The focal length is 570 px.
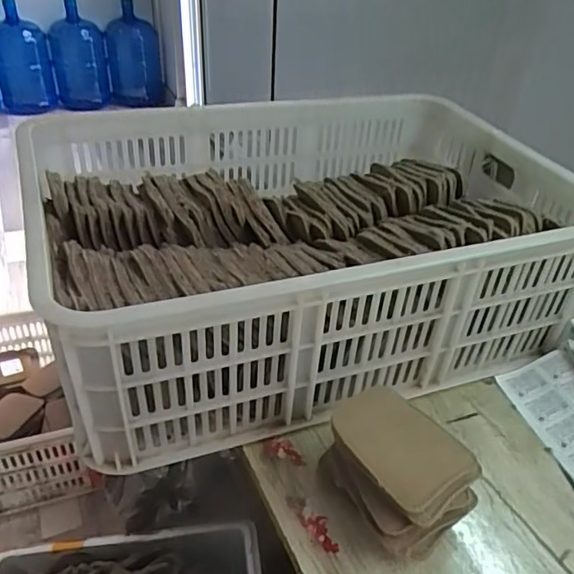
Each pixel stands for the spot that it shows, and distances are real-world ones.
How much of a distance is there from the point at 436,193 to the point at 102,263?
15.83 inches

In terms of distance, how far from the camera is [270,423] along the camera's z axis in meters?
0.587

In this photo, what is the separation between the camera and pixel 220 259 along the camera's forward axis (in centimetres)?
56.7

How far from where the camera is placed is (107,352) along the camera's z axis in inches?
17.44

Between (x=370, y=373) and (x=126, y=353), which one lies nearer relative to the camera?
(x=126, y=353)

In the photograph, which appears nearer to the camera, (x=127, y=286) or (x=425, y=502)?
(x=425, y=502)

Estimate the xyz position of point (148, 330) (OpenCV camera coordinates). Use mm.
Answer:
(-107, 34, 442)

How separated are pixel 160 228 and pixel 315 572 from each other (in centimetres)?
36.2

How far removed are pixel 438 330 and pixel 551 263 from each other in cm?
14.1

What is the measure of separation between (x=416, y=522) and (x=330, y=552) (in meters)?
0.094

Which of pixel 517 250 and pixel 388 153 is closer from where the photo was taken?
pixel 517 250

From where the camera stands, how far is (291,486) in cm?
54.7

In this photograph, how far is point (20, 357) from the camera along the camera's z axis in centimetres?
139.1

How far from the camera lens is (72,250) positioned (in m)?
0.519

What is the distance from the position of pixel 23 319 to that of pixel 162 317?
1107 mm

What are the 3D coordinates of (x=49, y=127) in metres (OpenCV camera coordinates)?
(-0.306, -0.204, 0.760)

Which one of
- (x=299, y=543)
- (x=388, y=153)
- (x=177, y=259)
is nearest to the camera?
(x=299, y=543)

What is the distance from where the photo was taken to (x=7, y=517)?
3.674 ft

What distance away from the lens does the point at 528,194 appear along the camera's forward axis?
0.778 m

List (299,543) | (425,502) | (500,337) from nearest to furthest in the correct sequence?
1. (425,502)
2. (299,543)
3. (500,337)

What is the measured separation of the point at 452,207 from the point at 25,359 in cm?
113.2

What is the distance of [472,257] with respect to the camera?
0.539m

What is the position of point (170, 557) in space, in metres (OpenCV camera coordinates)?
(-0.159, 0.370, 0.755)
